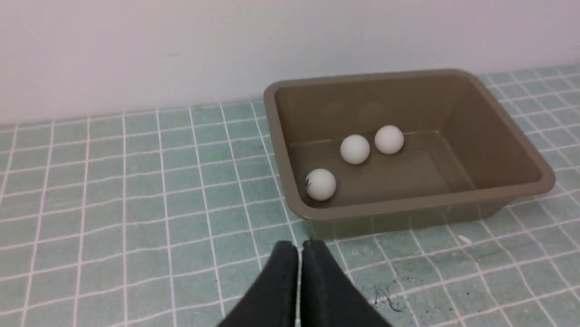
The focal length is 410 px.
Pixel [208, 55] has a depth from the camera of 59 cm.
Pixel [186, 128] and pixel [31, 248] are 25 cm apart.
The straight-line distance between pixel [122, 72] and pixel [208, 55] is 12 cm.
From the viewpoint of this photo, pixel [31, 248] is 46 cm away.
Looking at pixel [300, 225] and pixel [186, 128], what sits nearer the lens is pixel [300, 225].
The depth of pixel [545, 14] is 69 cm.
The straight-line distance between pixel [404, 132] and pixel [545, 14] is 33 cm.
